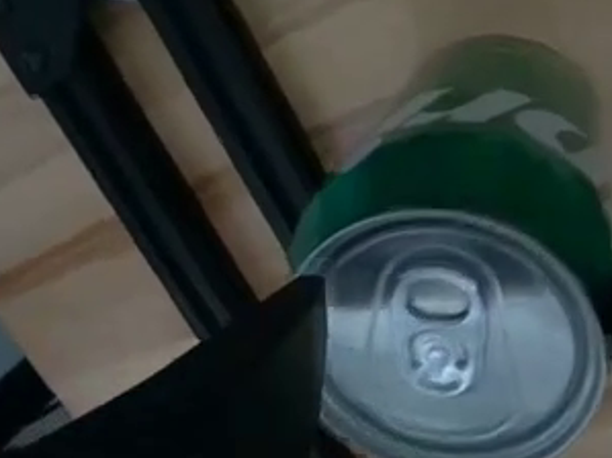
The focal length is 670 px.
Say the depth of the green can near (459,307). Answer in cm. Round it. Roughly 11 cm from the viewpoint.
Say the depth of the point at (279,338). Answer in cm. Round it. Roughly 8 cm from the viewpoint.
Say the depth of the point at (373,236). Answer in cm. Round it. Roughly 11 cm from the viewpoint.
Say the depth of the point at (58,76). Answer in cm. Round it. Roughly 23 cm from the viewpoint.
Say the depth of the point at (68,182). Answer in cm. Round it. Roughly 28 cm from the viewpoint.
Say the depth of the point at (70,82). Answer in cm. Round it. Roughly 24 cm from the viewpoint.
